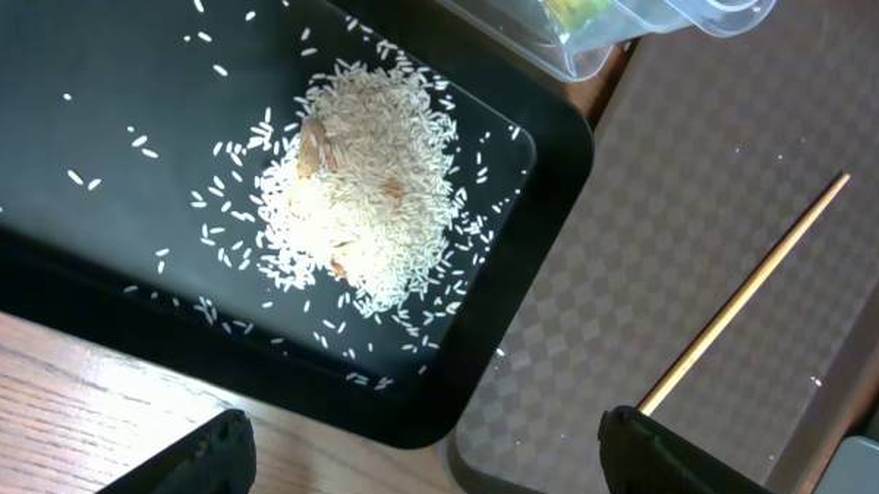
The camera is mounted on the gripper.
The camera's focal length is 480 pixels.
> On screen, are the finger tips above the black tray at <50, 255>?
No.
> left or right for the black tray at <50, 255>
Left.
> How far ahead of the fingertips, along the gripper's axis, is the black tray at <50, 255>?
12.2 cm.
